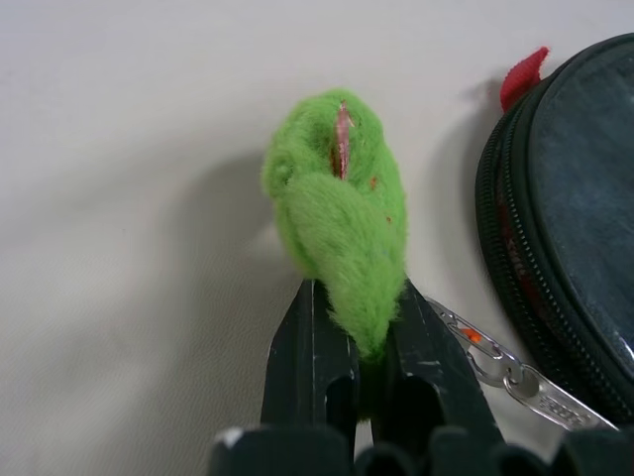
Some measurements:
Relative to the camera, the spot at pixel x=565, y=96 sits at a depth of 5 inches.
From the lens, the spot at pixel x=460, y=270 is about 5 inches away.
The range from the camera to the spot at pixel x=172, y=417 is 4 inches.
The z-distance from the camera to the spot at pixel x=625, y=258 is 5 inches.
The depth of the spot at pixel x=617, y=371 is 4 inches.
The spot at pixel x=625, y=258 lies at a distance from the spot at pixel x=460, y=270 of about 2 inches.
